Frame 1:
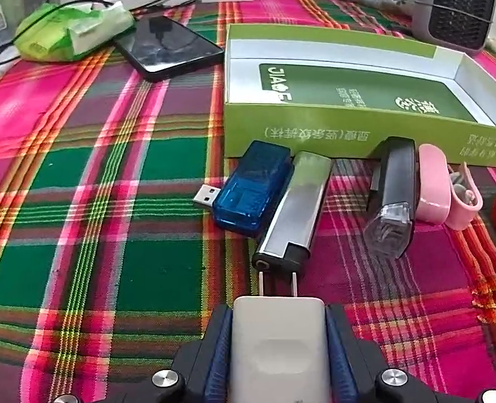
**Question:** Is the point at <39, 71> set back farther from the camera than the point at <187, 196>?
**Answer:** yep

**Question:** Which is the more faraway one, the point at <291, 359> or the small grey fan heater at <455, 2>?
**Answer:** small grey fan heater at <455, 2>

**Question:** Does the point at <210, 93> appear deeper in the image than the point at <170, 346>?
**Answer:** yep

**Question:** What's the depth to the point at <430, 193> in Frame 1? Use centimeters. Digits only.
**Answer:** 14.8

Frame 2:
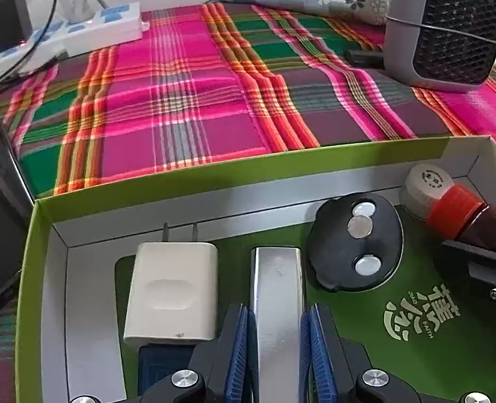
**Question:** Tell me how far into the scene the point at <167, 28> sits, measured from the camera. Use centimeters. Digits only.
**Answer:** 33.4

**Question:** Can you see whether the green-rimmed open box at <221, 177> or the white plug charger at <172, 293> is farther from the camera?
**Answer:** green-rimmed open box

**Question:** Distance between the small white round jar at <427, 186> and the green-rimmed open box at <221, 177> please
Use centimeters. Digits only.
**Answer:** 10.0

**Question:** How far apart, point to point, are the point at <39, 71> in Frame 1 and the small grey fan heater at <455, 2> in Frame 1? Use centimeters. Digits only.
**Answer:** 49.3

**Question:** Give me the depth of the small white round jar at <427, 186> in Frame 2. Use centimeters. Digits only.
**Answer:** 15.0

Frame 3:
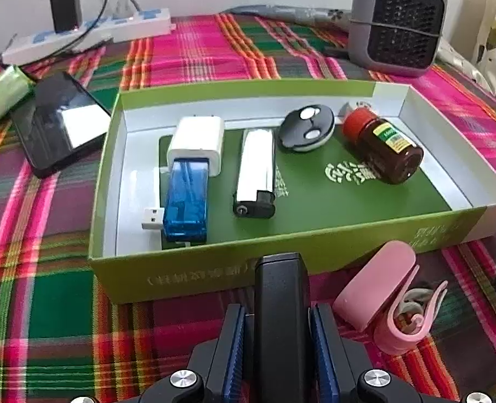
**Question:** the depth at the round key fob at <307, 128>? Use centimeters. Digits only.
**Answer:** 22.3

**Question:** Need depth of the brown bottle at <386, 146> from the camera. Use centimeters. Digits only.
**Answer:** 19.9

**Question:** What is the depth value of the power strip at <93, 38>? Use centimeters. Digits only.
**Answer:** 38.8

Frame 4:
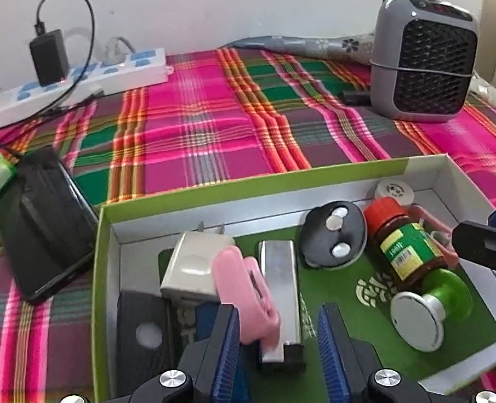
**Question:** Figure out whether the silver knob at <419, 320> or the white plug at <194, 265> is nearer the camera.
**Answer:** silver knob

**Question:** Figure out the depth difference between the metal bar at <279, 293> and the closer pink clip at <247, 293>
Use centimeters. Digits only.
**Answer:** 2.2

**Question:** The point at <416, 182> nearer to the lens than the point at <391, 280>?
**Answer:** nope

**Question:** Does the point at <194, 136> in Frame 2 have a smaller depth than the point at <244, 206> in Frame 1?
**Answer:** nope

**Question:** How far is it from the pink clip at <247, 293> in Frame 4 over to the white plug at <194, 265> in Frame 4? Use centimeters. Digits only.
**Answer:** 3.6

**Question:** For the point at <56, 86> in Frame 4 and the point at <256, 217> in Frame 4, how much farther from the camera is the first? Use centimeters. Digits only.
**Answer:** 14.8

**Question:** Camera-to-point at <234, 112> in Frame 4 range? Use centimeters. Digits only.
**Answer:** 32.5

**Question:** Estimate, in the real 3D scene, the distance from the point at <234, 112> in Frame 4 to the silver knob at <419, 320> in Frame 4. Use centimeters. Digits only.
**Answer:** 25.4

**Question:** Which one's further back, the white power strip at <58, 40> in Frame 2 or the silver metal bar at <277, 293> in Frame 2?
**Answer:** white power strip

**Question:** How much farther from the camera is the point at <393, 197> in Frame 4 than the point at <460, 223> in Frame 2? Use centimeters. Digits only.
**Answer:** 8.0

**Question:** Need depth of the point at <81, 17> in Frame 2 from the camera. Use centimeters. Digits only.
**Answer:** 30.2

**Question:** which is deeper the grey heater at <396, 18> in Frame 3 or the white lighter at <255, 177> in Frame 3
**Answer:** grey heater

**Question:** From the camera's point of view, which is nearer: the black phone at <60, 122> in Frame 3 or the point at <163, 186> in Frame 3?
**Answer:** point at <163, 186> in Frame 3

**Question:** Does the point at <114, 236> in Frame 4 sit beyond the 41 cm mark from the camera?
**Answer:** nope

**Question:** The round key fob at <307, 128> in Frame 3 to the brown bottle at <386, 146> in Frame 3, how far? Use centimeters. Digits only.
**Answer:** 5.5

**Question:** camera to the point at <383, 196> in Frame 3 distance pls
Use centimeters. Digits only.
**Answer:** 20.4

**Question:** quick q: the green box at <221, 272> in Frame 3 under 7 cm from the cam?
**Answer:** nope

